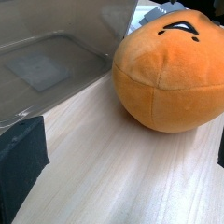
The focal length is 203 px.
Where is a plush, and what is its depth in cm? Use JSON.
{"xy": [180, 75], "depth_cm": 14.5}
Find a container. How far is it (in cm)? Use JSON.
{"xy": [11, 61], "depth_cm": 14.6}
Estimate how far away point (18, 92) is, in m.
0.169
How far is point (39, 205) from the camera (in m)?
0.153
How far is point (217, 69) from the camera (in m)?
0.147
